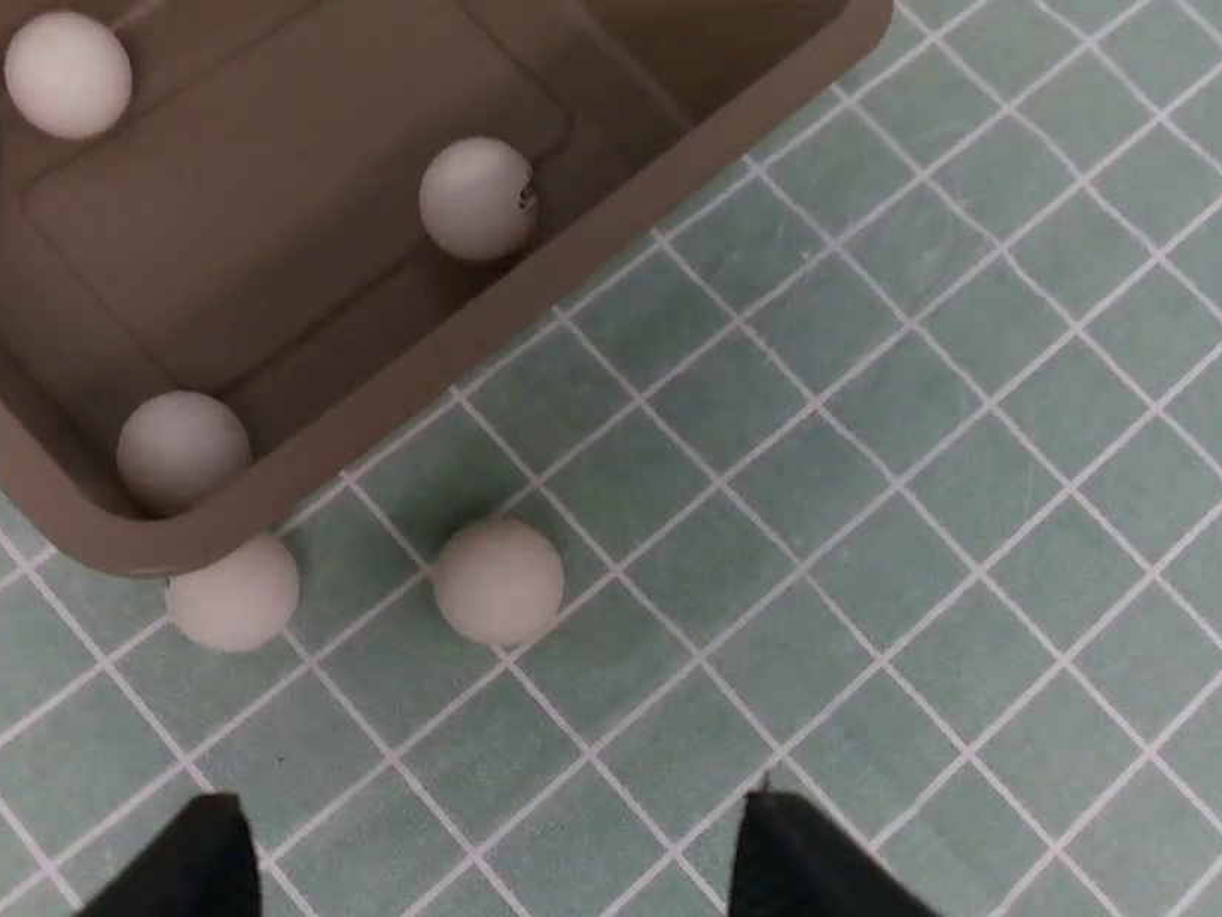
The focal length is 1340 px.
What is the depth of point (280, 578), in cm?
39.2
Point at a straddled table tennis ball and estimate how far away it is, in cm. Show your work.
Location: (228, 600)
Endpoints: (180, 631), (298, 570)
Apparent span = sqrt((298 - 180)**2 + (631 - 570)**2) = 133 px
Real span ~ 3.8 cm
Distance = focal length * real span / apparent span = 1340 * 3.8 / 133 = 38.3 cm
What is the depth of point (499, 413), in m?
0.449
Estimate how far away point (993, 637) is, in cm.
44.5
